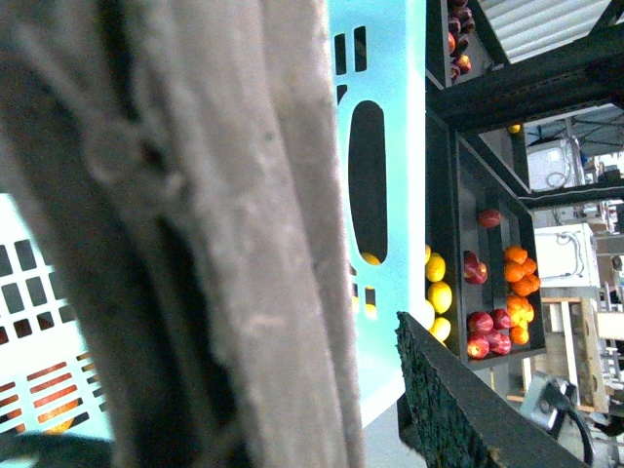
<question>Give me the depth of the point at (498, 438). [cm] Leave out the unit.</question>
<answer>6.2</answer>
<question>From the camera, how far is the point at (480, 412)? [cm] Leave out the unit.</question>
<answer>6.8</answer>
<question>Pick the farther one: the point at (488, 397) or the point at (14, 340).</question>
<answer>point at (14, 340)</answer>
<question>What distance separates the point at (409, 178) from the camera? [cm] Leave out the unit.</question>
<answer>25.3</answer>
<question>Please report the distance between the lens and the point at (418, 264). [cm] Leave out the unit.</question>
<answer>26.3</answer>
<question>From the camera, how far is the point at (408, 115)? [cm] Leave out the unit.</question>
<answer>24.4</answer>
